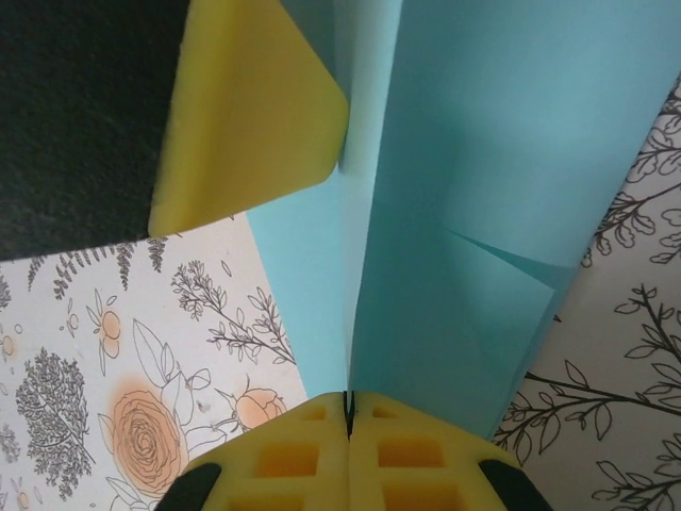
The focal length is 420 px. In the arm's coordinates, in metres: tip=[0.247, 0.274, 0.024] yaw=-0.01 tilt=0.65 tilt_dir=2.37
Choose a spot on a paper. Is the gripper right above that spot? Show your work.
Paper: at (479, 160)
Spot straight below the gripper: (372, 396)
Gap right in the image: about 0.027 m
Gap up in the image: about 0.055 m
Image right, in the arm's axes = (cos(yaw), sin(yaw)) = (cos(-0.01), sin(-0.01)) = (1.000, -0.010)
Image up, in the arm's axes = (-sin(yaw), cos(yaw)) = (0.010, 1.000)
Move = gap right * image right + gap up * image up = 0.027 * (1.000, -0.010) + 0.055 * (0.010, 1.000) = (0.028, 0.055) m
Goal = tip + move = (0.247, 0.274) + (0.028, 0.055) = (0.275, 0.329) m
Length of the move = sqrt(0.028^2 + 0.055^2) = 0.062 m
Lined up (within 0.02 m)? 0.062 >= 0.02, so no
